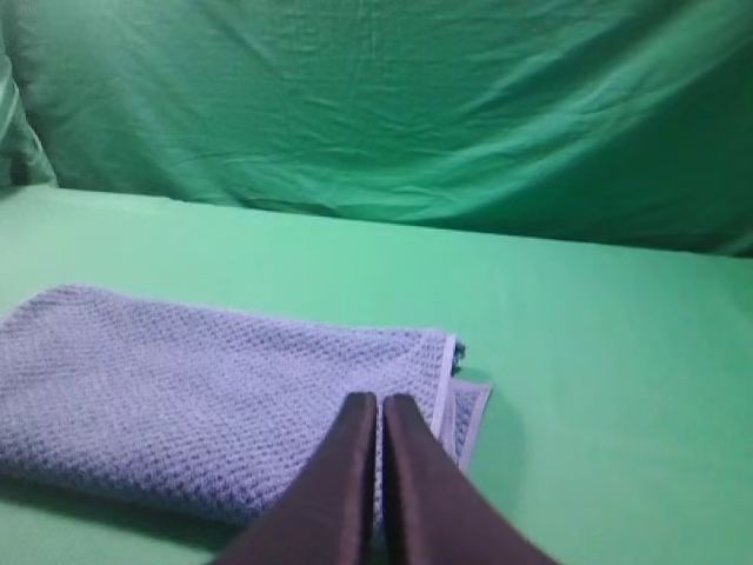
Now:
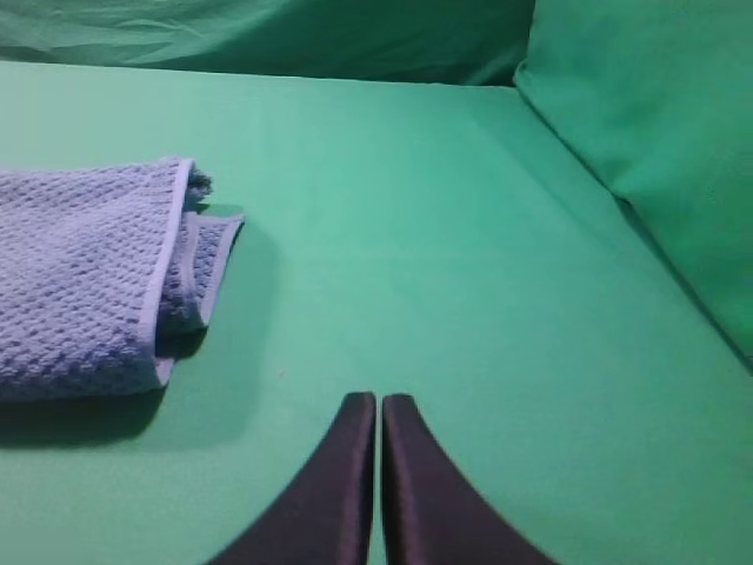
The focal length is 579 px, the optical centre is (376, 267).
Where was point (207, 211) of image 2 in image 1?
[459, 374]
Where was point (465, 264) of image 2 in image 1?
[722, 473]
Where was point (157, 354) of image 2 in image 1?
hidden
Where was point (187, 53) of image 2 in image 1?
[444, 214]
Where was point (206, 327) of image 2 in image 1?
hidden
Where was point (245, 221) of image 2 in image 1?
[493, 390]
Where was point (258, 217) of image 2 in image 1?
[504, 385]
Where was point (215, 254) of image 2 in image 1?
[468, 423]
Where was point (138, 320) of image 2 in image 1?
hidden
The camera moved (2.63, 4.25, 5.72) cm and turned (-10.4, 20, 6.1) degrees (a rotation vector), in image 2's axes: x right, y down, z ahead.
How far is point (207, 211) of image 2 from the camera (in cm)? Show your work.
In image 1: (459, 374)
Lens distortion: small
Corrected for the turn = (459, 374) rotated by (10.4, -20, -6.1) degrees = (260, 269)
Parallax in y = 269 - 211 = 58 px
Pixels from centre = 269 - 267 = 2 px
Depth = (focal length · move down - pixels from centre · move ahead) / parallax = (579 · 4.25 - 2 · 5.72) / 58 = (2460.75 - 11.44) / 58 = 2449.31 / 58 = 42.2 cm
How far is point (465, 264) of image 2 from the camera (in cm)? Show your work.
In image 1: (722, 473)
Lens distortion: small
Corrected for the turn = (722, 473) rotated by (10.4, -20, -6.1) degrees = (490, 320)
Parallax in y = 320 - 264 = 56 px
Pixels from centre = 320 - 267 = 53 px
Depth = (focal length · move down - pixels from centre · move ahead) / parallax = (579 · 4.25 - 53 · 5.72) / 56 = (2460.75 - 303.16) / 56 = 2157.59 / 56 = 38.5 cm
